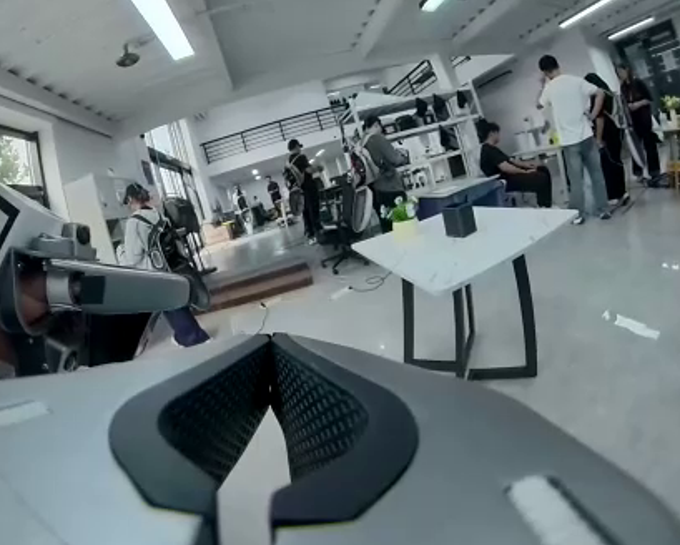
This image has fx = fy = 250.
How far is the surface at (293, 291) to the surface at (80, 215)? Use a full sentence.
A string stretched from the surface at (293, 291) to the surface at (80, 215) would measure 2.44 meters.

Tell me how far it is between the surface at (499, 185) and the surface at (484, 331). Use a full sentence.
The surface at (499, 185) and the surface at (484, 331) are 1.74 meters apart.

Find how much deeper the surface at (293, 291) is than the surface at (80, 215) in this image. Use a full sentence.
The distance from the camera to the surface at (293, 291) exceeds that to the surface at (80, 215) by 1.34 meters.

Between the surface at (87, 40) and the surface at (142, 152), how far is it? Use a full sentence.
Measured in 3D, the distance from the surface at (142, 152) to the surface at (87, 40) is 2.64 meters.

Please tell me the depth of the surface at (484, 331) as seen from the camera. Use a full sentence.
The z-distance from the camera to the surface at (484, 331) is 1.55 meters.

